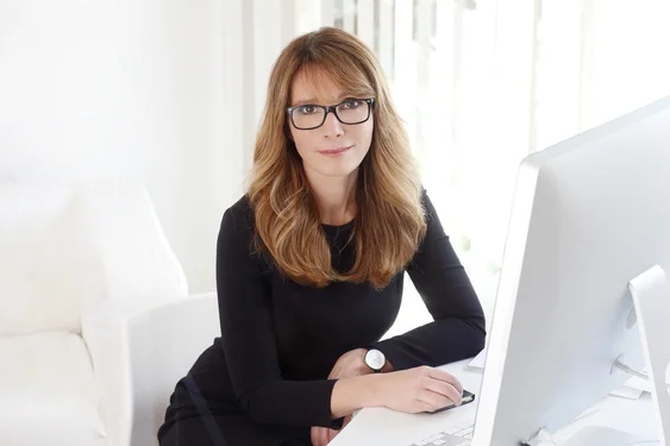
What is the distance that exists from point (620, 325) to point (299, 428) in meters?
0.63

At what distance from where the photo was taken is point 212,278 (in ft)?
11.0

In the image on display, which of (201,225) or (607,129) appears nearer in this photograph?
(607,129)

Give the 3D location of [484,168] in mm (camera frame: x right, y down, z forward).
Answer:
(438, -160, 2625)

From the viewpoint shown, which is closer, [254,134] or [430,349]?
[430,349]

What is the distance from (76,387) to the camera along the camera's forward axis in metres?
2.13

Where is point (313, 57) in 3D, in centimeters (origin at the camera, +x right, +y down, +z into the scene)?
(-4, -28, 152)

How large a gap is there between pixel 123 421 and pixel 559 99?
1382 millimetres

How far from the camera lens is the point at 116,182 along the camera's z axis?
2.65 metres

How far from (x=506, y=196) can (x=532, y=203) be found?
6.22 feet

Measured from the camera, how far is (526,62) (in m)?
2.44

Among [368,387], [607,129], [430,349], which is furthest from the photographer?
[430,349]

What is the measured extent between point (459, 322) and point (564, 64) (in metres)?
1.11

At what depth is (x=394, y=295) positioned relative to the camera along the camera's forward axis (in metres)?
1.62

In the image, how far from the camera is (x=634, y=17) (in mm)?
2211

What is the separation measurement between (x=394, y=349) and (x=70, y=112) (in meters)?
1.81

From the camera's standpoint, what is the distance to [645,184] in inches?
33.8

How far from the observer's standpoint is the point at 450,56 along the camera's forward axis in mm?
2690

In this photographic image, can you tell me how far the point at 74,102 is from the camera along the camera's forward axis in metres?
2.88

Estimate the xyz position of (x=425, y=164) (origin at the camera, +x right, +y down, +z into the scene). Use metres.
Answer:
(0.29, -0.19, 2.87)

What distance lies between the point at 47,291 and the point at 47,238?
0.49 feet

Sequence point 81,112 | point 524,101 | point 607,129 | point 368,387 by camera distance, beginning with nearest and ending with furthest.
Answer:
1. point 607,129
2. point 368,387
3. point 524,101
4. point 81,112

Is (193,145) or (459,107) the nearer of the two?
(459,107)
